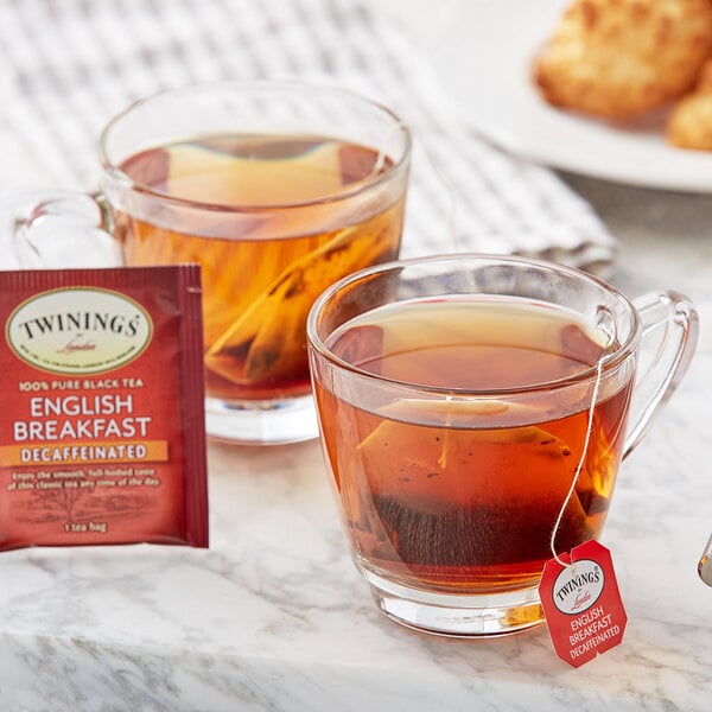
Planning a pinch grasp: is the paper tea bag tag narrower than the 0.04 meters finger gap?
Yes.
For this image, determine the depth of the paper tea bag tag. I need it in metres.
0.559
The glass cup handle at [663, 358] is how far from the tea bag string at [580, 461]? I need it in metres.
0.067
From the image, estimate how long the paper tea bag tag really is. I need it in metres.
0.030
depth from camera for the tea bag string at [580, 461]
I need it in metres.
0.550
